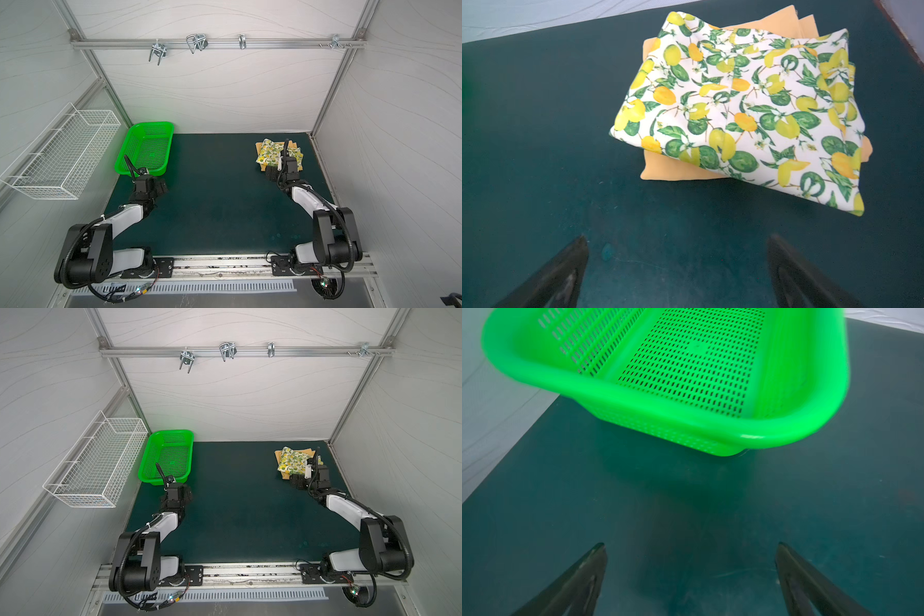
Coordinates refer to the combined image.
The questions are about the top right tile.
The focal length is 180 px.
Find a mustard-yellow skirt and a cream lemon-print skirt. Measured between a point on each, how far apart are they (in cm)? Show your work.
Mustard-yellow skirt: pixel (670, 169), depth ~ 20.7 cm
Cream lemon-print skirt: pixel (745, 105), depth ~ 19.1 cm
Gap in the image plane ~ 10.4 cm
Depth gap = 20.7 - 19.1 = 1.6 cm
Distance = sqrt(gap in the image plane**2 + depth gap**2) = sqrt(10.4**2 + 1.6**2) = 10.5 cm
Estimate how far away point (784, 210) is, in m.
0.186
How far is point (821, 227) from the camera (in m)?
0.176
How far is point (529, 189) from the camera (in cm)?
23.9
